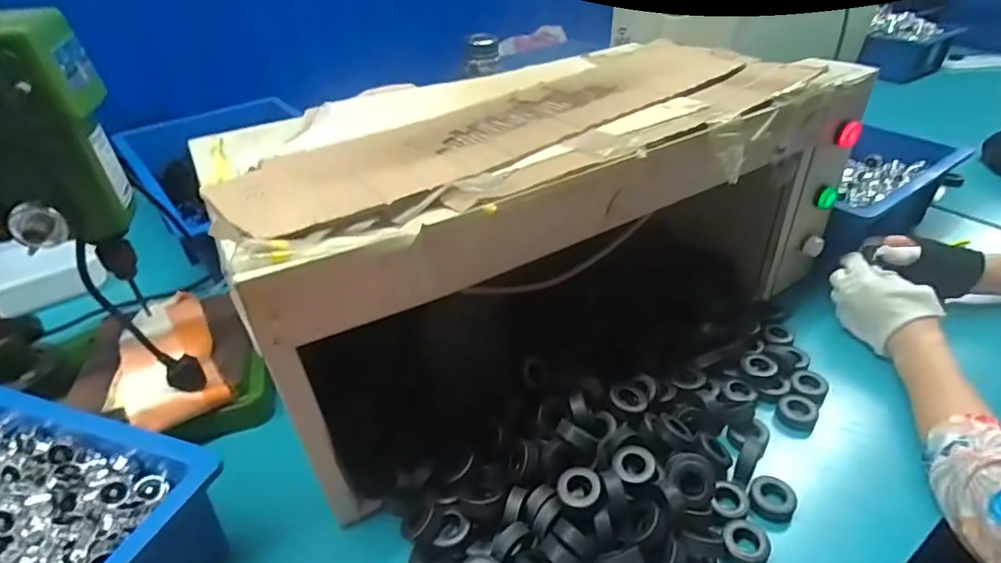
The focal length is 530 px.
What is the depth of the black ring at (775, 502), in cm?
45.6
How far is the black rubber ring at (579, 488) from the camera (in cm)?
43.8
